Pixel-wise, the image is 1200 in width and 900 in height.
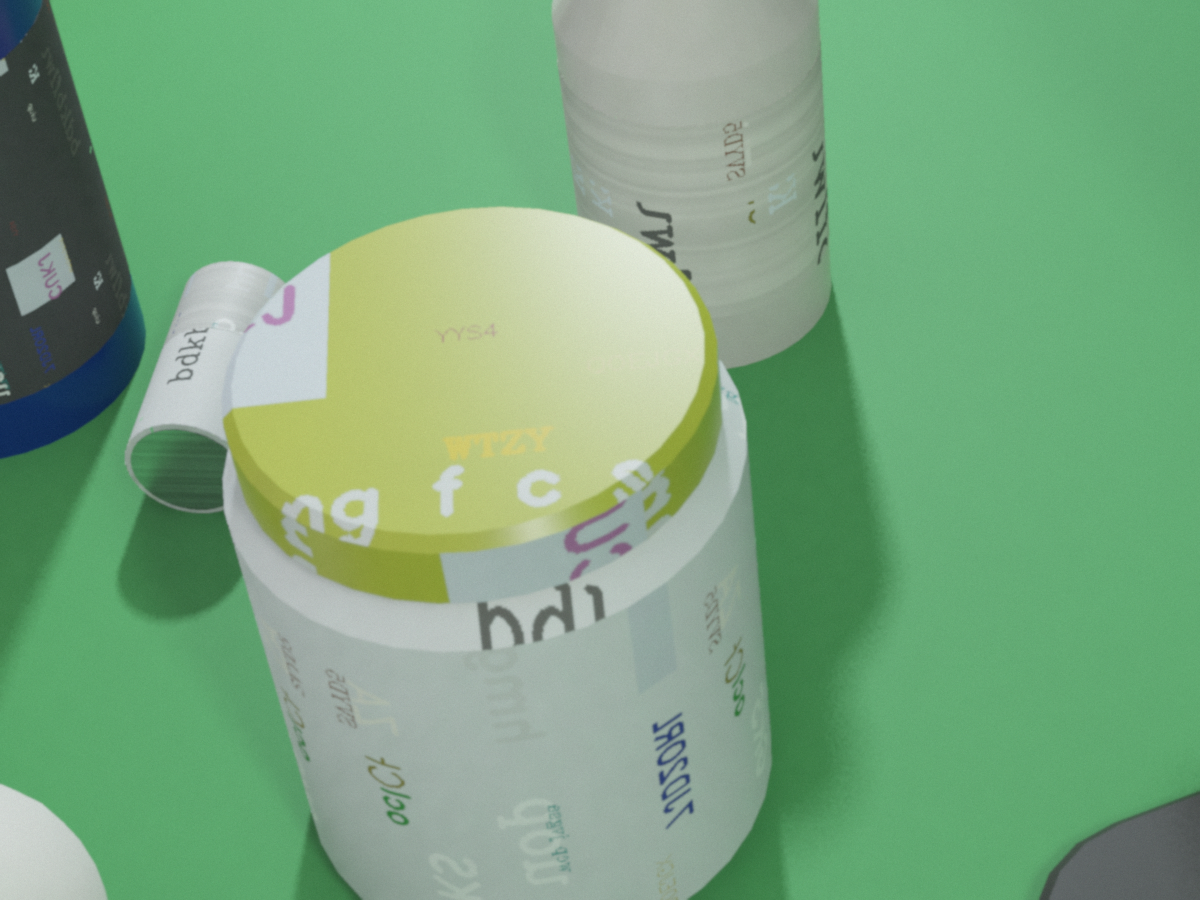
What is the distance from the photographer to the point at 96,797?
483 mm

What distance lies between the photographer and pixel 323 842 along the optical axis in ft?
1.51

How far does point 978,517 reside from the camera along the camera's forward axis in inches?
20.13

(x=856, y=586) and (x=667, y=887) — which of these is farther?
(x=856, y=586)

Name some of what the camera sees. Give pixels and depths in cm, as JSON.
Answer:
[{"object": "battery", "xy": [191, 388], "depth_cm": 52.2}]

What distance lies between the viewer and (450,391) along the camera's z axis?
39.7cm

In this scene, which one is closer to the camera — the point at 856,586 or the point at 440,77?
the point at 856,586

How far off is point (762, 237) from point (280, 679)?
0.515ft

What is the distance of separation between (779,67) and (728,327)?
0.06 m

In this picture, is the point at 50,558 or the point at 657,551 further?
the point at 50,558

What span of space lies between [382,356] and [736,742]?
0.300ft

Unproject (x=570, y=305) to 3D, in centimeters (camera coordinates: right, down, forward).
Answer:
(-0.5, -2.3, 40.9)

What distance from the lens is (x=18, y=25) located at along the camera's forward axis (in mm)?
497

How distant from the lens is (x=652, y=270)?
1.354ft

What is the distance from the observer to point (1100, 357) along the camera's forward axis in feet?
1.77

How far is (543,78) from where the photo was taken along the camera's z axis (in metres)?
0.63

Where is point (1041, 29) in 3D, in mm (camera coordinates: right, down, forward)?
(107, -102, 622)

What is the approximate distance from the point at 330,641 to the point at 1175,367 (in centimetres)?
21.9
